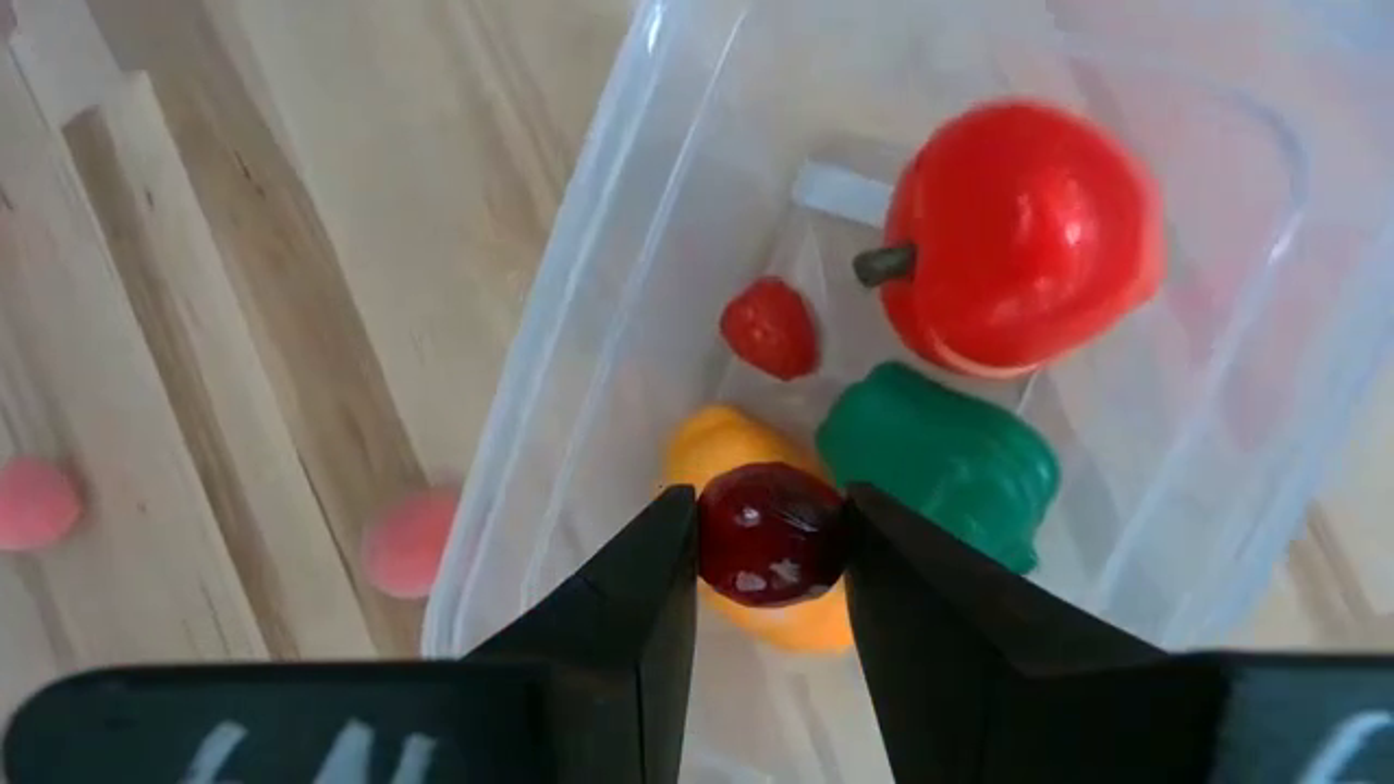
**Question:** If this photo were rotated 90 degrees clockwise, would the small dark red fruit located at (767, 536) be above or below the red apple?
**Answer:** above

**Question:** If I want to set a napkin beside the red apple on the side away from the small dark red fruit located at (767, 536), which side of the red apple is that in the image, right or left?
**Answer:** right

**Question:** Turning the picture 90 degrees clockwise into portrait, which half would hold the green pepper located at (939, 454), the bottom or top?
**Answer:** bottom

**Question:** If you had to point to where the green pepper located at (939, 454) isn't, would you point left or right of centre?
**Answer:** left

